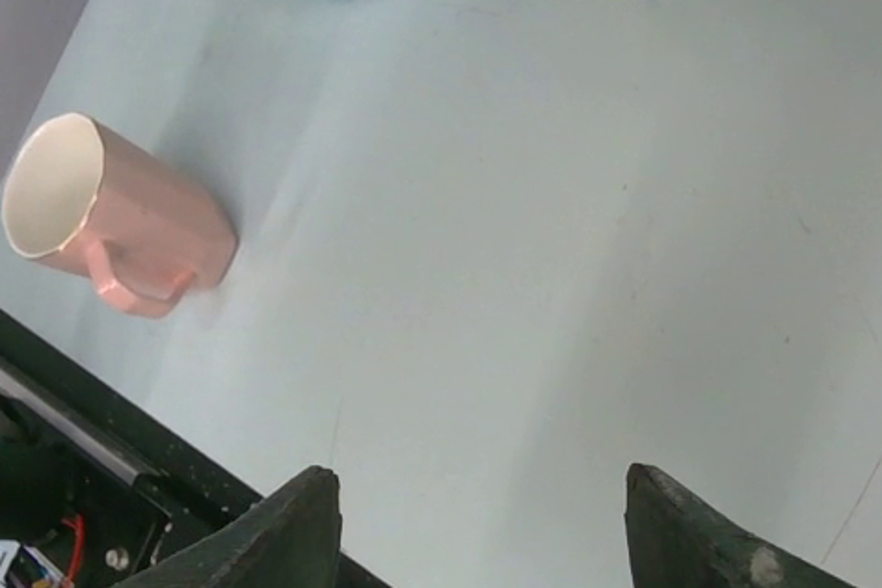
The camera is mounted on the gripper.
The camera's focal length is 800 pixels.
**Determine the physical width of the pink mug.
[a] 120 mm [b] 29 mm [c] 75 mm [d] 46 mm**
[c] 75 mm

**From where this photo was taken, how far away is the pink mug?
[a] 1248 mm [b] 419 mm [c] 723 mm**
[b] 419 mm

